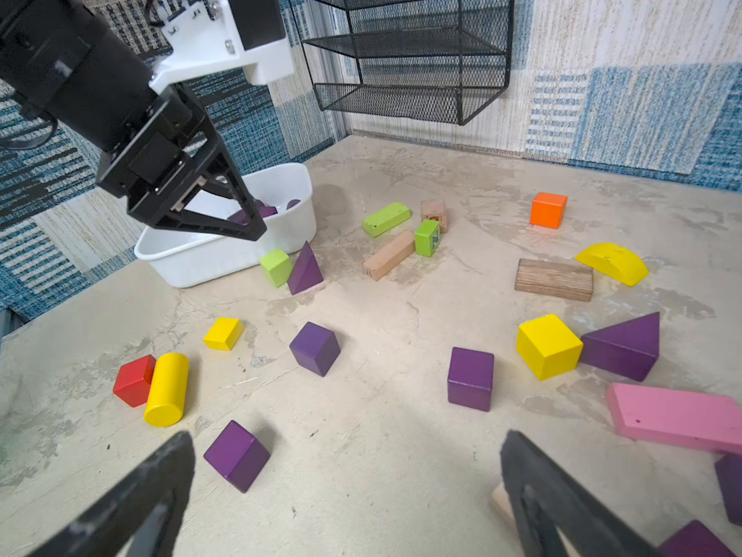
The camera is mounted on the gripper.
Question: From the camera's view, does putting your hand on the left side of the purple cube near <234, 455> and pushing move the purple cube near <234, 455> toward the yellow cube near <550, 346>?
A. yes B. no
Answer: A

Question: If the yellow cube near <550, 346> and the pink bar traded places in a tray, with the yellow cube near <550, 346> moving to where the pink bar is, which way in the image would the yellow cube near <550, 346> move, right or left?
A. left B. right
Answer: B

Question: Turn this picture through a half turn: is the purple cube near <234, 455> then on the right or left of it?
A. right B. left
Answer: A

